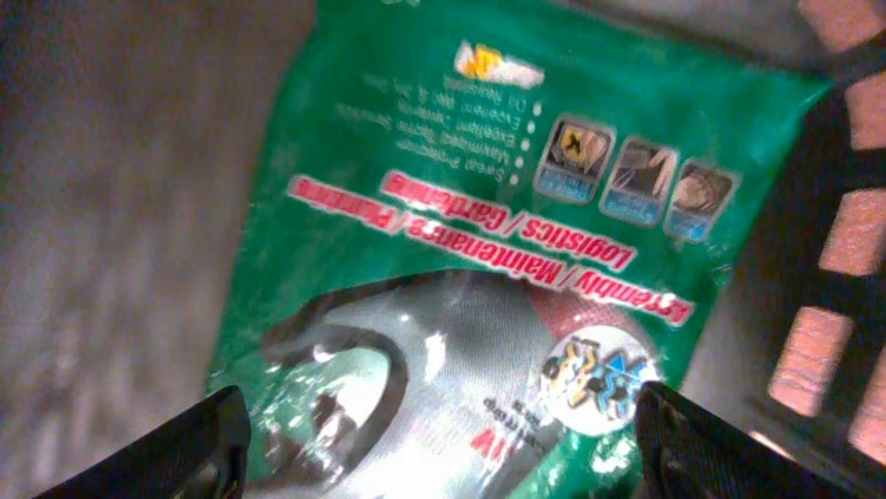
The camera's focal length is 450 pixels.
* **TCP approach offset of the green packet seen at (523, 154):** 1.7 in
* **in-hand camera vertical offset from the tool axis to the green packet:** 1.7 in up
* **the green packet left or right of hand:** Right
